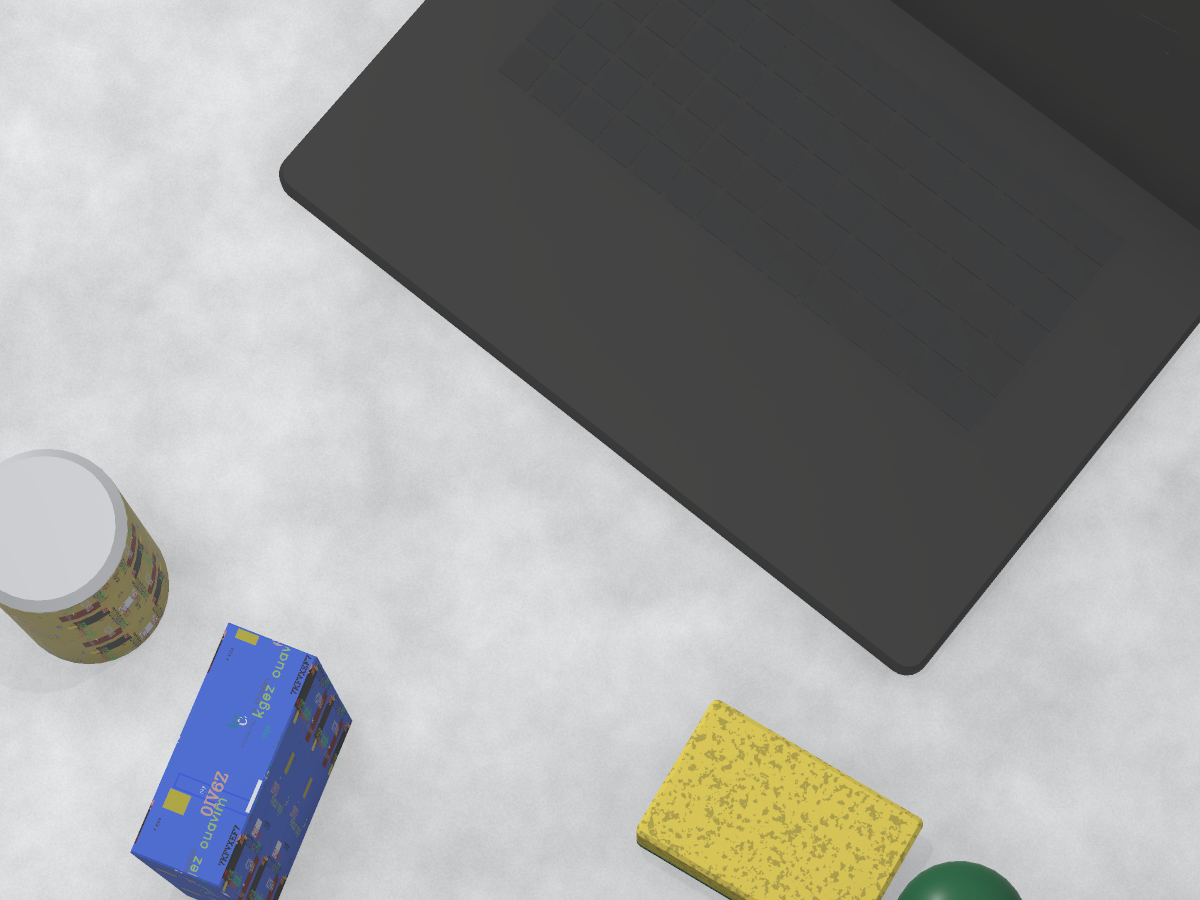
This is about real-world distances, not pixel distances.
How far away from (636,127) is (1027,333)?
0.194 m

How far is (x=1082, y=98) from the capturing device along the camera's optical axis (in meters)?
1.350

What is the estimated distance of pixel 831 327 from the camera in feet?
4.458

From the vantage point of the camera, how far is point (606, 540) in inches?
53.12

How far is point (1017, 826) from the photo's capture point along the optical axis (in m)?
1.317

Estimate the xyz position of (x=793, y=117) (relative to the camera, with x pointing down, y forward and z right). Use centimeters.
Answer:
(-14.7, 138.1, 8.5)

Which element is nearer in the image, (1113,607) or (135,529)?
(135,529)

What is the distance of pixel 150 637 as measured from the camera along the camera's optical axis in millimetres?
1341

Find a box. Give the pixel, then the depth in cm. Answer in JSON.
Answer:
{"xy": [245, 772], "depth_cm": 117.2}

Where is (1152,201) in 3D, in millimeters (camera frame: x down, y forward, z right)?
(-109, 1371, 242)

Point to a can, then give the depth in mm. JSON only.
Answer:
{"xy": [76, 559], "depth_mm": 1225}

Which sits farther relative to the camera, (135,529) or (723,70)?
(723,70)

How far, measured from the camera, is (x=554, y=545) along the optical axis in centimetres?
134.9

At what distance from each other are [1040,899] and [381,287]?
388mm

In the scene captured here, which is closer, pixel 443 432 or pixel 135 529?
pixel 135 529

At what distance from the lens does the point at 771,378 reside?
135.4 centimetres

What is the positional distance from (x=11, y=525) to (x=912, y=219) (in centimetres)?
41.4

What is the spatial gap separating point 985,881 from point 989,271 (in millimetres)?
271

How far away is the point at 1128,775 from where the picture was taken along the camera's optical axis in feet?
4.338
